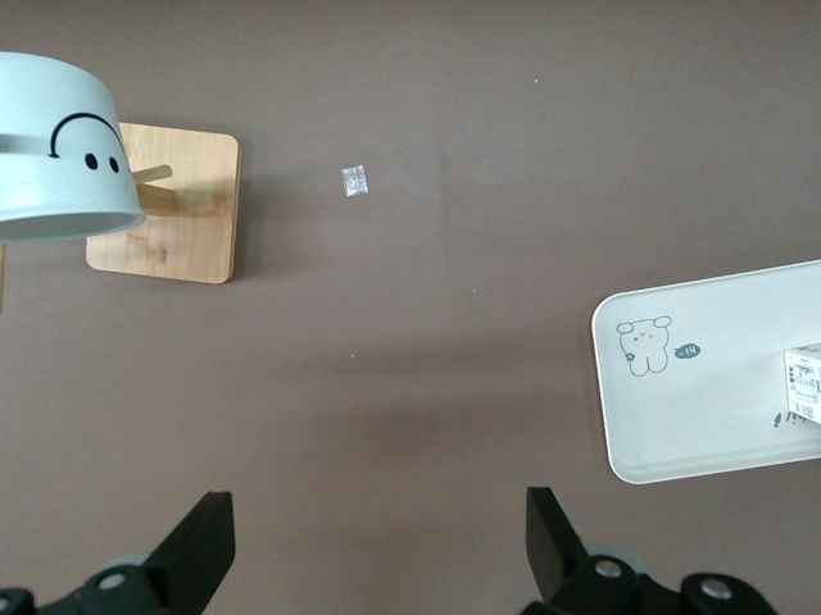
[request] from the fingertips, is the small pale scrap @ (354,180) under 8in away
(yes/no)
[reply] No.
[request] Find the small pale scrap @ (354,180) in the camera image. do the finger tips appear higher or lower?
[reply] Lower.
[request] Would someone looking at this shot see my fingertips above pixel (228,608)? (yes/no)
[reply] Yes.
